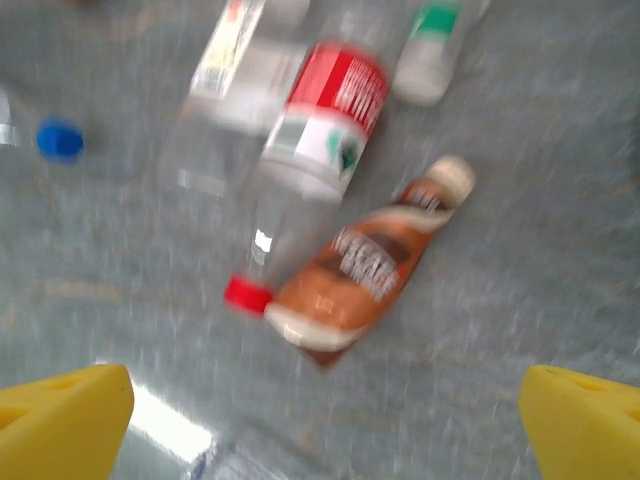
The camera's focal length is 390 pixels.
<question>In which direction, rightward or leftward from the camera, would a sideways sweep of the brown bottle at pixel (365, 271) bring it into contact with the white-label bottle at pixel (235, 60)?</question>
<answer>Leftward</answer>
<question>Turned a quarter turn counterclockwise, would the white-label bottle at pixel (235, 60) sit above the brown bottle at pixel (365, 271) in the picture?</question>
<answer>No</answer>
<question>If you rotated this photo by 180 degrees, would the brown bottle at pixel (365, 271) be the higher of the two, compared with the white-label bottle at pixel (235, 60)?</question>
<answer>Yes</answer>
